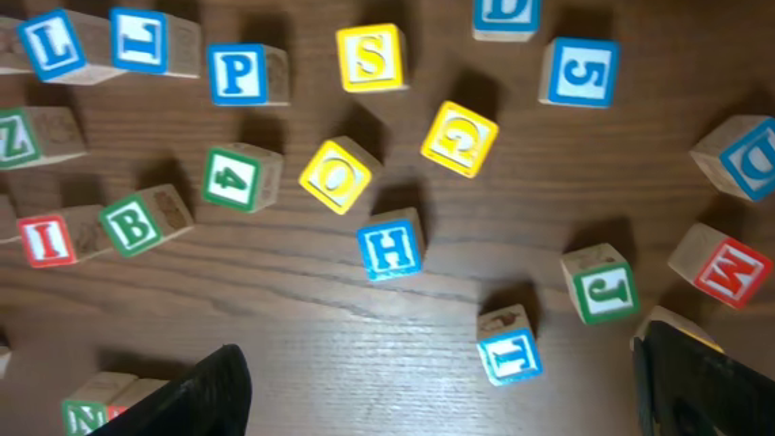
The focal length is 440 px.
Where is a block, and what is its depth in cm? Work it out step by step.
Position in the image: (749, 158)
Edges: (723, 124), (773, 190)
Span in the image = sqrt((773 - 723)^2 + (190 - 124)^2) = 83 px
Actual span ≈ 4.0 cm
Distance = focal length * actual span / span in the image = 440 * 4.0 / 83 = 21.2 cm
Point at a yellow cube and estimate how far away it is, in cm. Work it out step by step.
Position in the image: (463, 133)
Edges: (431, 125), (486, 152)
Span in the image = sqrt((486 - 431)^2 + (152 - 125)^2) = 61 px
Actual span ≈ 3.1 cm
Distance = focal length * actual span / span in the image = 440 * 3.1 / 61 = 22.4 cm
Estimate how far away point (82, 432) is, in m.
0.283
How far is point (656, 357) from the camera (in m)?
0.087
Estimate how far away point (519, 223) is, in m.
0.258
